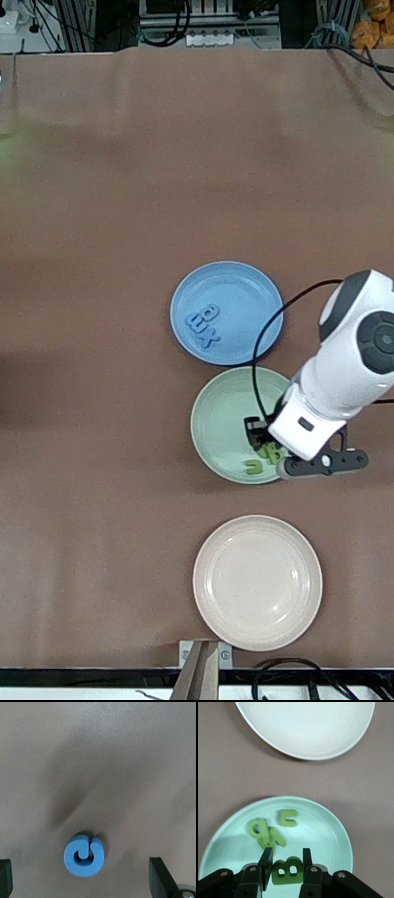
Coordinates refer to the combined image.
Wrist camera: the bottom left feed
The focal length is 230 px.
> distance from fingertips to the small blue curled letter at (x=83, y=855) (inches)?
0.7 inches
